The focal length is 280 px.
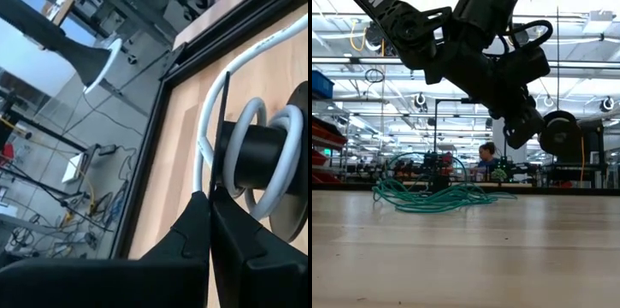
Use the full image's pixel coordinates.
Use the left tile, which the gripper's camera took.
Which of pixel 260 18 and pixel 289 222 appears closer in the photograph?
pixel 289 222

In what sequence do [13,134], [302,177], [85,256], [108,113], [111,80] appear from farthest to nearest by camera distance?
[111,80] > [108,113] > [13,134] > [85,256] > [302,177]

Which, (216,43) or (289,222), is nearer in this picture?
(289,222)

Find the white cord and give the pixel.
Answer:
(233, 153)

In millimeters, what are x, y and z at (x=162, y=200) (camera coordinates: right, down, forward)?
(12, 60, 360)

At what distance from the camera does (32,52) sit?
199.58 inches

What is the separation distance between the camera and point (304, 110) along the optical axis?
10.4 cm

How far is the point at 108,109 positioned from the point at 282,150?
11.482ft

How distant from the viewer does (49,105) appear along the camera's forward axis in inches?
211.73

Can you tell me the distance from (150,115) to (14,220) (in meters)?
2.225

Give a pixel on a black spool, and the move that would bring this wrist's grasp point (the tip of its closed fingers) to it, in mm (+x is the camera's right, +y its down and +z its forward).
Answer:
(273, 158), offset (25, -18, -2)

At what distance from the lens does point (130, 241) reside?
1.211 feet

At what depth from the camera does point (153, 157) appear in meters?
0.430

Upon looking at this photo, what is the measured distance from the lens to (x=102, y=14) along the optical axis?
3.306 meters

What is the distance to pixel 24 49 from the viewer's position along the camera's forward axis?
501.6 cm

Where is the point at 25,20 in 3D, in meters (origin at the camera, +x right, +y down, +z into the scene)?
(-0.647, -0.680, 1.485)

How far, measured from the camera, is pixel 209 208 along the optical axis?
86mm

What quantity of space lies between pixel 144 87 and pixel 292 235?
2840 mm

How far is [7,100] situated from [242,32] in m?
2.385
